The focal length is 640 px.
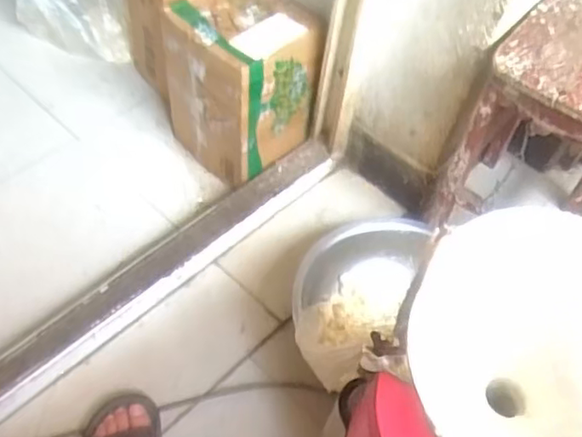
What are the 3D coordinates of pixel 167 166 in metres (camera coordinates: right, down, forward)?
(-0.251, -0.105, 1.316)

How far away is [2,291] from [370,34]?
2.502ft

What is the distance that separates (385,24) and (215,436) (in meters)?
0.71

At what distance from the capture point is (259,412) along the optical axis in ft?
3.30

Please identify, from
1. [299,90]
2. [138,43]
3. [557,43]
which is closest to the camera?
[557,43]

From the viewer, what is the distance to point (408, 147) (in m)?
1.22

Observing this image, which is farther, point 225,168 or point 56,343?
point 225,168

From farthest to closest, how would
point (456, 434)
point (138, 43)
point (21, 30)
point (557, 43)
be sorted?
1. point (21, 30)
2. point (138, 43)
3. point (557, 43)
4. point (456, 434)

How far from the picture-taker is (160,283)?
109.9 centimetres

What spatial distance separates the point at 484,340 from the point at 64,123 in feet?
3.59

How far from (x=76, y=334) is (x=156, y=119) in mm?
547

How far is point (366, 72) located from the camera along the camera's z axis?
1.17 meters

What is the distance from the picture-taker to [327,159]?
1293 mm

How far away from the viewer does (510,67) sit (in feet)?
3.00

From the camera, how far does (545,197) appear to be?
4.607 ft

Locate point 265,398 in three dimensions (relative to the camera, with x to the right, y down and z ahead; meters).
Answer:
(-0.041, 0.284, 1.020)

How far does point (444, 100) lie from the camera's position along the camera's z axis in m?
1.09

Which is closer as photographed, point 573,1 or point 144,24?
point 573,1

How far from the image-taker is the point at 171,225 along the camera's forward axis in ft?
4.07

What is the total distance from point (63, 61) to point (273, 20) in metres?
0.60

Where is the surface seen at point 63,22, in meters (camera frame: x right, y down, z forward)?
(-0.514, -0.442, 1.474)

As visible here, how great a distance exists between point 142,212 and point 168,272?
18.6 cm
